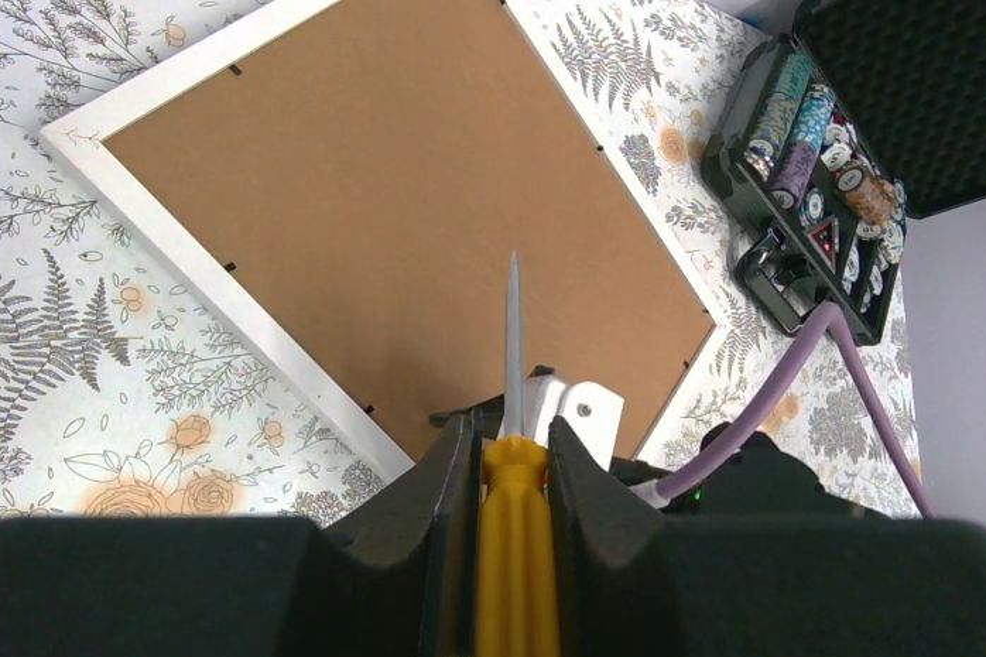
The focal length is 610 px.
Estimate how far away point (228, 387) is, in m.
0.361
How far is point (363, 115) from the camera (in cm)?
41.4
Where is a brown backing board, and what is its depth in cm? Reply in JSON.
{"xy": [380, 161], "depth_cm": 41.7}
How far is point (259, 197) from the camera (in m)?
0.367
